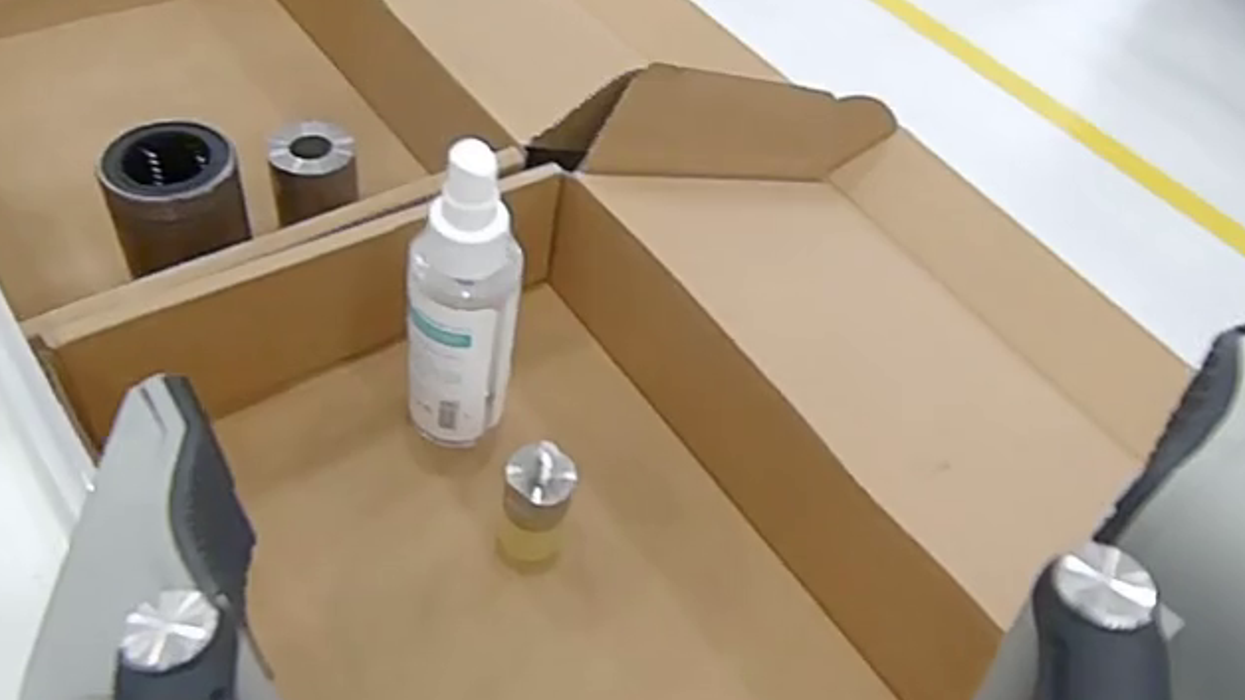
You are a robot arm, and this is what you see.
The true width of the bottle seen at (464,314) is 4.0 cm.
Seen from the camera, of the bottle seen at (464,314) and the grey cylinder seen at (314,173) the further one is the grey cylinder.
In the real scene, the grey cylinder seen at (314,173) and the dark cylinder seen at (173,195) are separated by 6.4 cm, point to point.
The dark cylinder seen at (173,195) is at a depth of 36.3 cm.
